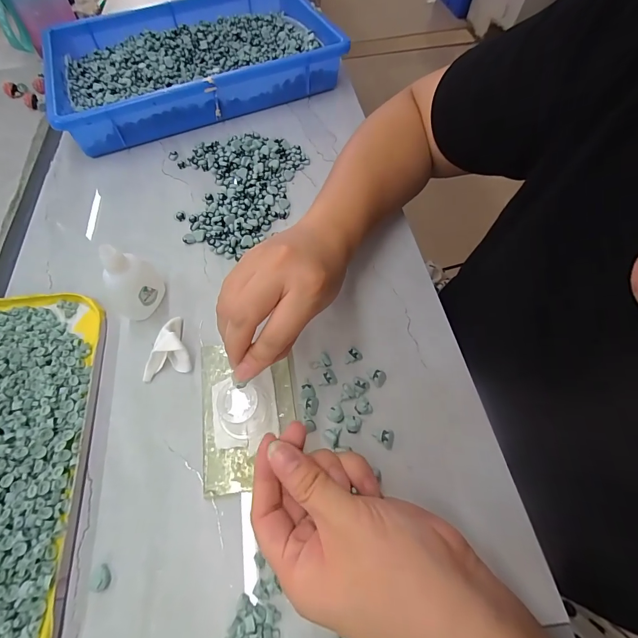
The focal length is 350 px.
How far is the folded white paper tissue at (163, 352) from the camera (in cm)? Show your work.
Opposite edges: (179, 317), (144, 382)
True span ~ 6.0 cm
Apparent span = sqrt((179 - 144)**2 + (382 - 317)**2) = 74 px
Distance = focal length * true span / apparent span = 350 * 6.0 / 74 = 28.4 cm
